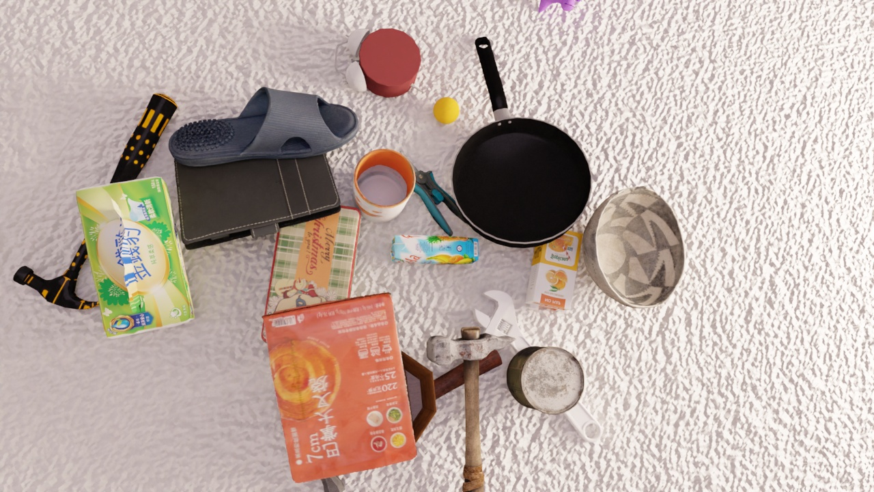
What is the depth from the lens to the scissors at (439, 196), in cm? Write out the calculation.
Opposite edges: (425, 171), (465, 223)
True size across the line of sight ≈ 9.9 cm
Apparent size = √((465 − 425)² + (223 − 171)²) = 66 px
Focal length ≈ 630 px
Distance from the camera = focal length × true size ÷ apparent size = 630 × 9.9 ÷ 66 = 94.5 cm
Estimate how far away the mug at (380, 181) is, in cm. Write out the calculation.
Opposite edges: (384, 148), (384, 222)
True size across the line of sight ≈ 10.3 cm
Apparent size = 222 − 148 = 74 px
Distance from the camera = focal length × true size ÷ apparent size = 630 × 10.3 ÷ 74 = 87.7 cm
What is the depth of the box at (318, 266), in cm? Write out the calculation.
Opposite edges: (342, 206), (342, 299)
True size across the line of sight ≈ 13.0 cm
Apparent size = 299 − 206 = 93 px
Distance from the camera = focal length × true size ÷ apparent size = 630 × 13.0 ÷ 93 = 88.1 cm
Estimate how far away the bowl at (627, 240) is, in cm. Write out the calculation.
Opposite edges: (636, 187), (636, 308)
True size across the line of sight ≈ 18.0 cm
Apparent size = 308 − 187 = 121 px
Distance from the camera = focal length × true size ÷ apparent size = 630 × 18.0 ÷ 121 = 93.7 cm
